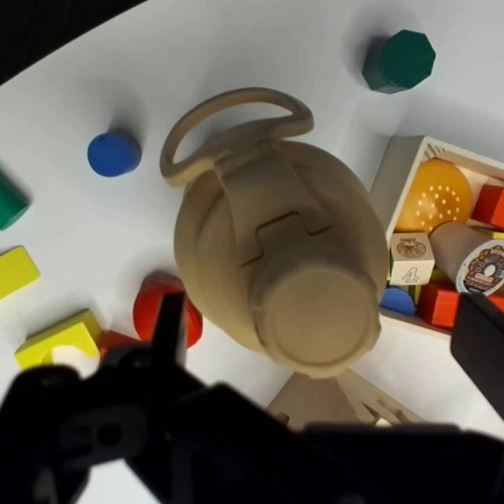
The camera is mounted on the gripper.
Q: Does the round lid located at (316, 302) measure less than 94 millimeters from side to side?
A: Yes
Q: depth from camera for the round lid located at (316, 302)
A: 158 millimeters
